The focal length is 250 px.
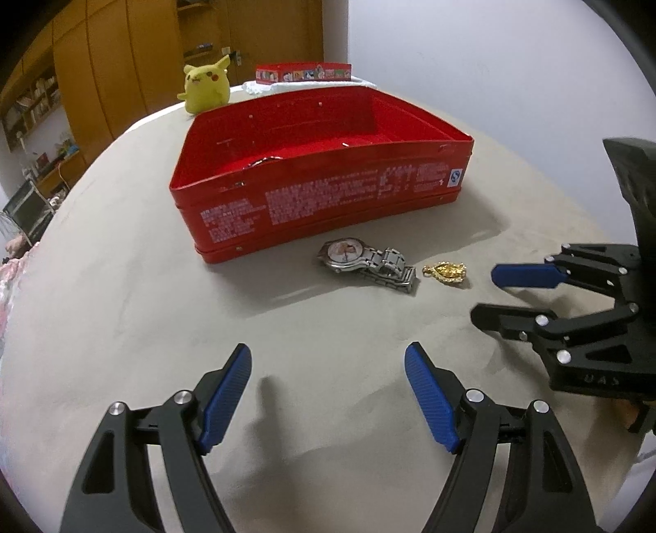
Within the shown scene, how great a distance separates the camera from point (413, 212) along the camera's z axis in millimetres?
209

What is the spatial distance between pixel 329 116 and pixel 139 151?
423 mm

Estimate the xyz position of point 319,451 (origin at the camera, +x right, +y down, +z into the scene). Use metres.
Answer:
(-0.004, 0.083, 0.101)

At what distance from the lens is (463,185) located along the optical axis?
24.1 cm

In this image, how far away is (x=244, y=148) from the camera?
0.980 ft

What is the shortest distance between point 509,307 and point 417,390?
0.073 m

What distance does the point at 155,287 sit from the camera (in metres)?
0.163

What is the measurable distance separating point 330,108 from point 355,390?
36.0 centimetres

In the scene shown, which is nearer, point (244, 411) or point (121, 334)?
point (244, 411)

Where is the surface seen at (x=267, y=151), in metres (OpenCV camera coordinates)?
(-0.080, -0.168, 0.293)

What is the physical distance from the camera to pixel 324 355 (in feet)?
0.439

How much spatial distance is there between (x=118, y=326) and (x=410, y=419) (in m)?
0.208

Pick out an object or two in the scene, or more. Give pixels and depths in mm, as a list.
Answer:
- silver wristwatch (364, 260): 161 mm
- small gold pendant (446, 271): 163 mm
- red tin box (320, 197): 167 mm
- yellow Pikachu plush (204, 88): 431 mm
- table (122, 328): 140 mm

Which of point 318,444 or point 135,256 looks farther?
point 135,256

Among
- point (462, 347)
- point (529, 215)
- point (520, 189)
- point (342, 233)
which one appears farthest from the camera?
point (520, 189)

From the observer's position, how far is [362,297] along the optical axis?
6.18 inches

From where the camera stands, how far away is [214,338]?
5.49 inches

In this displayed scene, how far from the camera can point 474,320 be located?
13.6 centimetres
